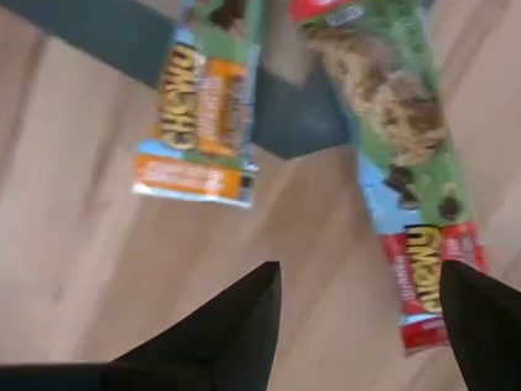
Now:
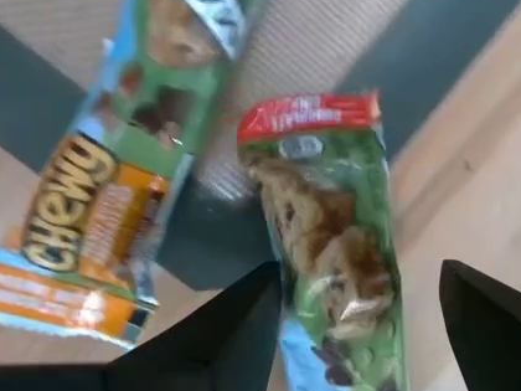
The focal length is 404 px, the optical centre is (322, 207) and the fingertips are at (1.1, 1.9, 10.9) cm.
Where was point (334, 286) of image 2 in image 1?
[389, 123]
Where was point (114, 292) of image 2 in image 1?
[226, 164]
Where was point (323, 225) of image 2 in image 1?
[371, 74]
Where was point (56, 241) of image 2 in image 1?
[180, 127]
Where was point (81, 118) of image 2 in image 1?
[175, 34]
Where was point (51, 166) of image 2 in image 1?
[164, 73]
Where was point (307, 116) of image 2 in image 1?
out of view
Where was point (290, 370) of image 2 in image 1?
[370, 204]
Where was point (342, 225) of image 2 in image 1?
[388, 71]
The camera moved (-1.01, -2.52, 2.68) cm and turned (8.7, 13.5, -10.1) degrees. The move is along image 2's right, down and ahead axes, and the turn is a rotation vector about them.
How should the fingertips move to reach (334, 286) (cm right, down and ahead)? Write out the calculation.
Match in image 1: (389, 123)
Lens distortion: small
Without the rotation = (389, 123) rotated by (-8.7, -13.5, 10.1) degrees = (301, 190)
Shift in y = 190 - 286 = -96 px
Pixels from centre = 190 - 207 = -17 px
Depth = (focal length * move down - pixels from centre * move ahead) / shift = (404 * (-2.52) - (-17) * 2.68) / (-96) = (-1018.08 - (-45.56)) / (-96) = -972.52 / (-96) = 10.1 cm
Right of the camera = (x - centre x) * depth / focal length = (334 - 322) * 10.1 / 404 = 0.3 cm
Down from the camera = (y - centre y) * depth / focal length = (286 - 207) * 10.1 / 404 = 2.0 cm
From the fingertips = (right, down, depth) - fingertips = (0.3, 2.0, 10.1) - (1.1, 1.9, 10.9) = (-0.8, 0.1, -0.8) cm
Between the fingers? yes
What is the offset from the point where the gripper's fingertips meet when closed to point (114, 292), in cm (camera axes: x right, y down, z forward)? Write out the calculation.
Match in image 1: (226, 164)
Lens distortion: small
Without the rotation = (226, 164) rotated by (-8.7, -13.5, 10.1) degrees = (124, 198)
Shift in y = 198 - 292 = -94 px
Pixels from centre = 198 - 207 = -9 px
Depth = (focal length * move down - pixels from centre * move ahead) / shift = (404 * (-2.52) - (-9) * 2.68) / (-94) = (-1018.08 - (-24.12)) / (-94) = -993.96 / (-94) = 10.6 cm
Right of the camera = (x - centre x) * depth / focal length = (114 - 322) * 10.6 / 404 = -5.5 cm
Down from the camera = (y - centre y) * depth / focal length = (292 - 207) * 10.6 / 404 = 2.2 cm
From the fingertips = (right, down, depth) - fingertips = (-5.5, 2.2, 10.6) - (1.1, 1.9, 10.9) = (-6.6, 0.3, -0.3) cm
Between the fingers? no
